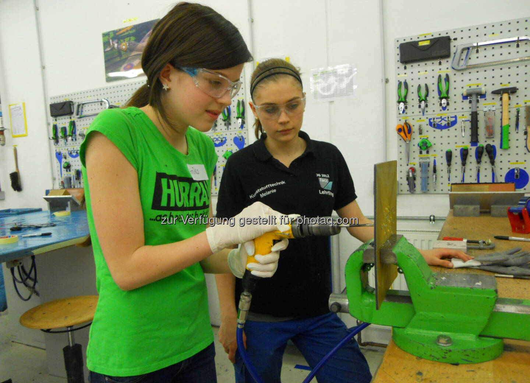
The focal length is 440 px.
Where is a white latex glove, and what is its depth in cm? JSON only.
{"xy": [245, 228], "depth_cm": 97.3}
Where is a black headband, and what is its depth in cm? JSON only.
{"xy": [268, 74], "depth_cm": 134.1}
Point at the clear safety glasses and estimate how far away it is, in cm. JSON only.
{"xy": [212, 82], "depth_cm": 98.6}
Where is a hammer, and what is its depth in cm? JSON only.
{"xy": [505, 115], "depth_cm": 188.0}
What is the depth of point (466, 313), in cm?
82.3
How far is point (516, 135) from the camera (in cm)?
189.6
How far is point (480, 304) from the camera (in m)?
0.813
